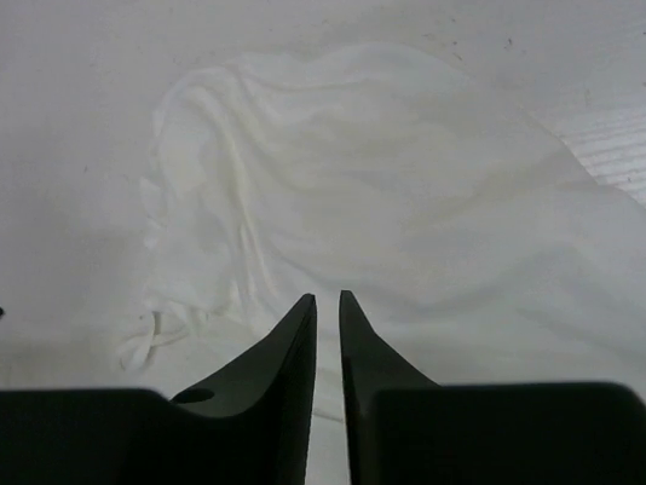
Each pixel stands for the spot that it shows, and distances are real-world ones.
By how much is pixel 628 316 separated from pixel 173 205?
0.28 m

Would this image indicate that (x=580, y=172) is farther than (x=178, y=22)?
No

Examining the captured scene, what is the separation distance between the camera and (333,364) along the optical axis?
0.876ft

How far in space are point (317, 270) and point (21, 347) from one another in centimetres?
31.0

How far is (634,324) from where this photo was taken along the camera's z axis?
0.20 meters

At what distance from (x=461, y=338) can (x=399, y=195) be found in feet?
0.26

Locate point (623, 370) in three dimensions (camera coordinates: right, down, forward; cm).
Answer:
(12.8, 5.5, 19.6)

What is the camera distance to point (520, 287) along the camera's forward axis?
21.9cm

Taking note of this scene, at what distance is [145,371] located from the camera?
1.124 feet

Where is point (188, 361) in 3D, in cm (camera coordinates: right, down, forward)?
(-9.0, 7.9, 32.2)

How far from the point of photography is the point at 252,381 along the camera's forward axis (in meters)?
0.08

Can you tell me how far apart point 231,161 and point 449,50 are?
15.1cm

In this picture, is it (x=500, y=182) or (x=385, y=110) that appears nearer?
(x=500, y=182)

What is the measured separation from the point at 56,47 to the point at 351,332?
44.3cm

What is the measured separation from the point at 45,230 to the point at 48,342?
9.6 cm

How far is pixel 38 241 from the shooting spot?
1.383 ft

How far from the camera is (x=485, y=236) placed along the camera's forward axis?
0.750 feet

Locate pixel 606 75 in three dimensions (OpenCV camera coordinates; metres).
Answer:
(0.127, -0.075, 0.205)

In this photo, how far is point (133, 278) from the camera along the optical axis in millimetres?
355

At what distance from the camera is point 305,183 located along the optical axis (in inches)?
11.15

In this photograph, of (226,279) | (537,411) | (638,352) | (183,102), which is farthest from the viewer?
(183,102)

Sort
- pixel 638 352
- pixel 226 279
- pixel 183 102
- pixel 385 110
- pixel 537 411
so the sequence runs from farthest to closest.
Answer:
1. pixel 183 102
2. pixel 226 279
3. pixel 385 110
4. pixel 638 352
5. pixel 537 411
